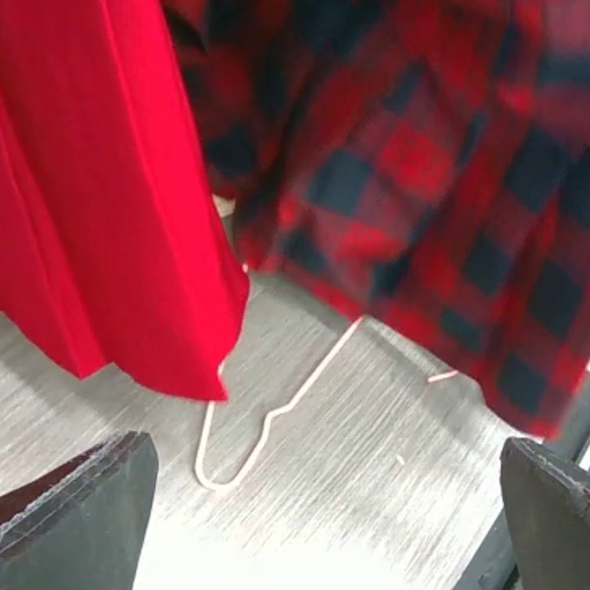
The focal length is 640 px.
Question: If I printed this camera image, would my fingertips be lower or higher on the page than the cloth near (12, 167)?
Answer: In the camera image, the fingertips appear lower than the cloth near (12, 167).

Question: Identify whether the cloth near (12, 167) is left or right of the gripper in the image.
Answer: Left, I think.

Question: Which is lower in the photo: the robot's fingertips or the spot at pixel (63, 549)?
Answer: In the photo, the spot at pixel (63, 549) appears lower than the robot's fingertips.

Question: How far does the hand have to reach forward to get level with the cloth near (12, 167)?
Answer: Something like 17 cm.

